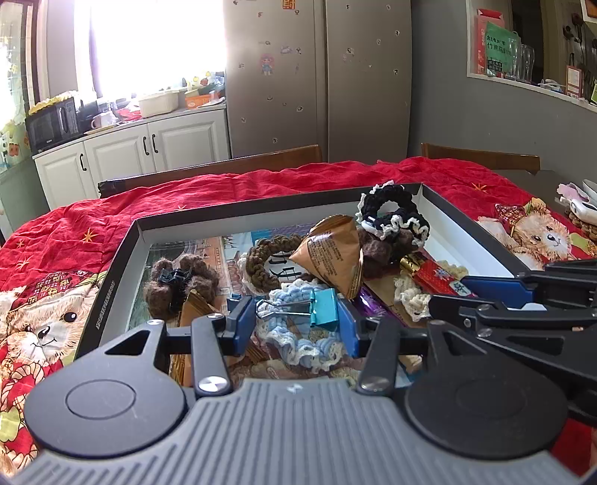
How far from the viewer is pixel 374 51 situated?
105.8cm

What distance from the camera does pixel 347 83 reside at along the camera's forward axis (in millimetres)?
1124

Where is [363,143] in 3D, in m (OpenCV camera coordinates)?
(0.334, -0.461, 1.292)

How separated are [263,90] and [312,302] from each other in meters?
1.13

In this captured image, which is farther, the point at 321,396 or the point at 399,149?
the point at 399,149

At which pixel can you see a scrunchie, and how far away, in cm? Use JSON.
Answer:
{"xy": [309, 346], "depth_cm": 14.8}

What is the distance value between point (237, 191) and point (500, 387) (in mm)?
362

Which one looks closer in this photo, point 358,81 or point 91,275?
point 91,275

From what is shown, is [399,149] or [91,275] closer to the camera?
[91,275]

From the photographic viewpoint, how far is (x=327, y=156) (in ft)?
4.25

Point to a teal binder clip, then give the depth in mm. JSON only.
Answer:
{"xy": [324, 307], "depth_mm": 159}

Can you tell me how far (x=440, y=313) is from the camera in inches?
5.67

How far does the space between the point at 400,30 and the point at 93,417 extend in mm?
1547

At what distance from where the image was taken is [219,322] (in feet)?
0.35

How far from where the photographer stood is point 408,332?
93 millimetres

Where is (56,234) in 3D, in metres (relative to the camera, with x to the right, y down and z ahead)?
(-0.338, -0.003, 0.285)

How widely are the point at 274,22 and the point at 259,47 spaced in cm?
13.1

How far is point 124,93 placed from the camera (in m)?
1.48

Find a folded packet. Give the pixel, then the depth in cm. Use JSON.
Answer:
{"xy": [331, 253], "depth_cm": 17.9}

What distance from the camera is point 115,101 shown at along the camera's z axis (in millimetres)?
1388
